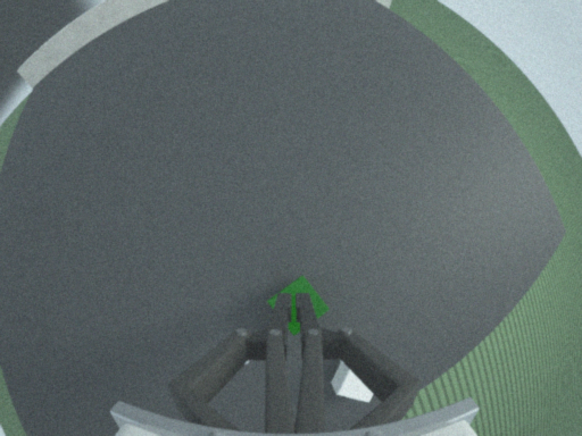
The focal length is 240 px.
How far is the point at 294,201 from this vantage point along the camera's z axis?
240mm

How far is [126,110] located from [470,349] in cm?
58.2

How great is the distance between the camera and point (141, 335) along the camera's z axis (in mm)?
195

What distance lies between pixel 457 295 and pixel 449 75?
0.40 metres

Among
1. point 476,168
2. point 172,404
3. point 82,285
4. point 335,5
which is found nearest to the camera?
point 172,404

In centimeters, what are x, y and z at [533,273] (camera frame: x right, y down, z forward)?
(35.4, 8.0, 20.7)

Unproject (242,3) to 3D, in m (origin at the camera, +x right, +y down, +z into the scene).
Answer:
(-0.120, -0.533, 0.409)

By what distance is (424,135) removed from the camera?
0.27 meters

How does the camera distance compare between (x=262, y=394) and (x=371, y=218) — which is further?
(x=371, y=218)

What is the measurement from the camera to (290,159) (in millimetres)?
256

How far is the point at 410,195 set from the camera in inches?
9.54

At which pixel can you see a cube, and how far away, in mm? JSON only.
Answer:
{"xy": [301, 287], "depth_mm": 180}

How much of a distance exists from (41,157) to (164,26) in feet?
1.37

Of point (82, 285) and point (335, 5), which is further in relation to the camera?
point (335, 5)

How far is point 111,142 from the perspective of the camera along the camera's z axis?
0.27m

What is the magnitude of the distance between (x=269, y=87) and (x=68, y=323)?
427 mm

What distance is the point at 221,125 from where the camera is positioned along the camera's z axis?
27.3cm

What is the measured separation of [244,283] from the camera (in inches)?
8.46
